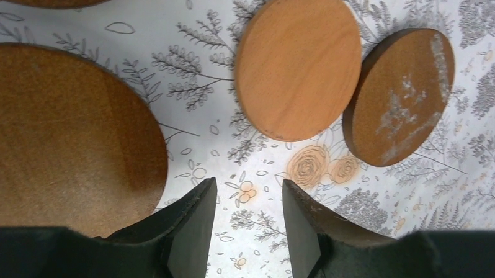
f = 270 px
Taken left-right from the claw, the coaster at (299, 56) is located 30 mm to the right.
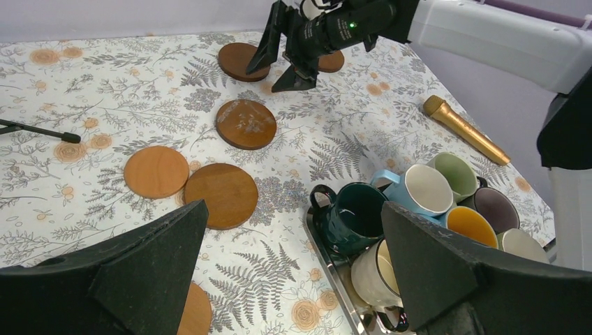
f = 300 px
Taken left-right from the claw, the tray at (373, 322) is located 110 mm to the right.
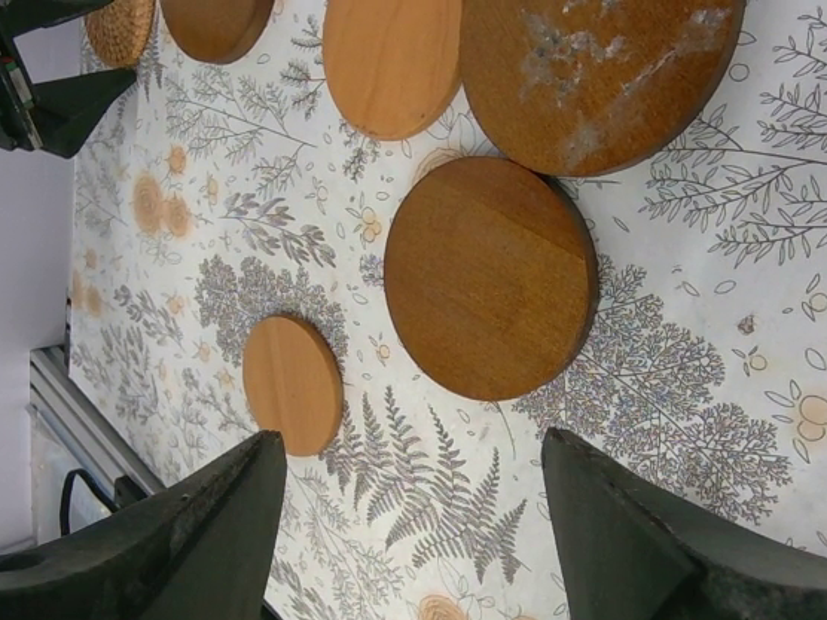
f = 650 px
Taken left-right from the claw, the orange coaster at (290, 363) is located 76 mm to the left.
